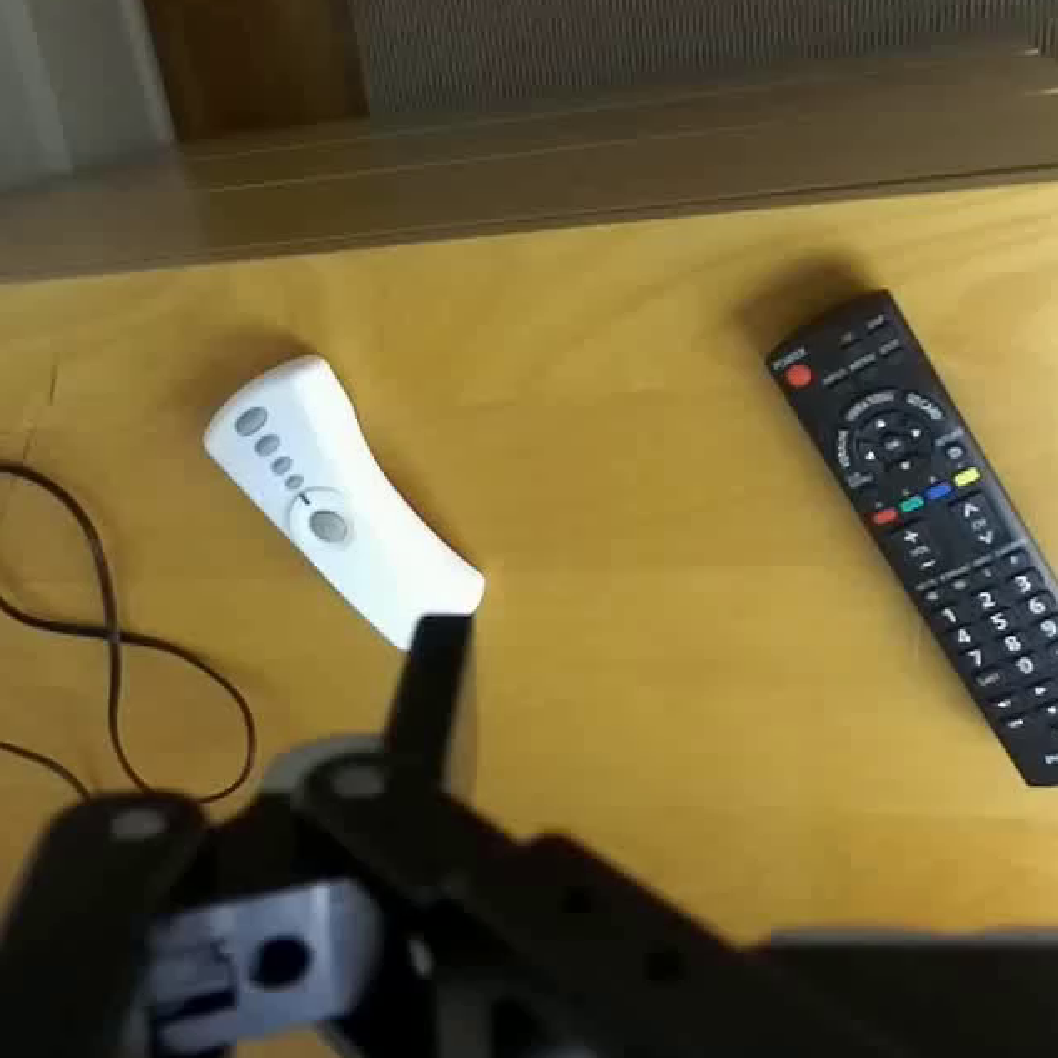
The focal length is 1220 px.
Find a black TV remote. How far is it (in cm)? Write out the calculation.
Pixel: (950, 534)
Opposite edges: (901, 582), (1015, 513)
Span in pixels = √((1015 − 901)² + (582 − 513)²) = 133 px
Physical span ≈ 4.9 cm
Depth = focal length × physical span / span in pixels = 1220 × 4.9 / 133 = 44.9 cm
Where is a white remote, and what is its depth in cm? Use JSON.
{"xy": [351, 503], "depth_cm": 49.3}
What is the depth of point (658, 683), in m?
0.53
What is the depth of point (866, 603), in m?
0.49
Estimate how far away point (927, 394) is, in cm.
43.4
